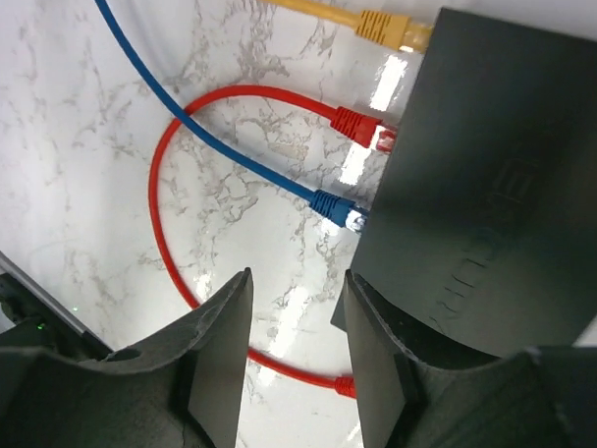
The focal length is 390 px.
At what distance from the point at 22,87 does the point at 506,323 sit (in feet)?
1.316

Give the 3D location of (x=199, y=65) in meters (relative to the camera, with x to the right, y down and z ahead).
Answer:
(-0.059, -0.095, 0.231)

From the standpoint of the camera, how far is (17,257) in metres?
0.452

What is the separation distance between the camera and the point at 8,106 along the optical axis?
0.352 metres

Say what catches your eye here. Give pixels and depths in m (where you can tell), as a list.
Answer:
- red plug (364, 129): 0.176 m
- red cable (154, 207)
- switch (480, 168): 0.150 m

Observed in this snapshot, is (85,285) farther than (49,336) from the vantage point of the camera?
No

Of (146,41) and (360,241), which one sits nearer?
(360,241)

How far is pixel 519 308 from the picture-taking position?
160 mm

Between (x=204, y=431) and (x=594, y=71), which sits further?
(x=594, y=71)

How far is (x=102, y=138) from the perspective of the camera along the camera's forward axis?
0.980 ft

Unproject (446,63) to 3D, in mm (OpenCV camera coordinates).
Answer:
(56, -60, 144)

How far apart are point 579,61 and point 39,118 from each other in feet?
1.251

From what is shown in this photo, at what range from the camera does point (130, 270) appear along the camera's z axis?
0.342 meters

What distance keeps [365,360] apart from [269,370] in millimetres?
208

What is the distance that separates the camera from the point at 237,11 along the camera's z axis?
207 mm

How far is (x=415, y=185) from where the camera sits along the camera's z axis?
16.5cm

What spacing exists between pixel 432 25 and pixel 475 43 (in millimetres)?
34

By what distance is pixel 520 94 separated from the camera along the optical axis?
0.135m
